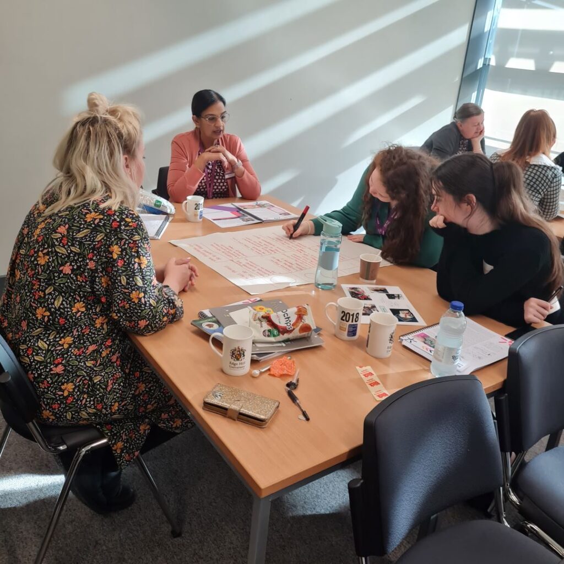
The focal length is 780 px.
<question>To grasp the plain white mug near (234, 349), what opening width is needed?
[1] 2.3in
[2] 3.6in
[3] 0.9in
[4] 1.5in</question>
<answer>2</answer>
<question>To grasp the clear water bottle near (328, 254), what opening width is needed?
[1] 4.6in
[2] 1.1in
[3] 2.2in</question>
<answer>3</answer>
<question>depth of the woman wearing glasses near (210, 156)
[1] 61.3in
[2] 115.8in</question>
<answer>2</answer>
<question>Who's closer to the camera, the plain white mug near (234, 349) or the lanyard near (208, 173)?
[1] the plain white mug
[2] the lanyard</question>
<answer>1</answer>
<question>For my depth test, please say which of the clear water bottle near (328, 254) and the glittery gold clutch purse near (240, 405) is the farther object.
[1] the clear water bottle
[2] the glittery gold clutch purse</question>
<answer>1</answer>
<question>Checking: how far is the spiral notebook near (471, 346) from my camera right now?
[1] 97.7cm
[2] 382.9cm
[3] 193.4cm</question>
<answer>3</answer>
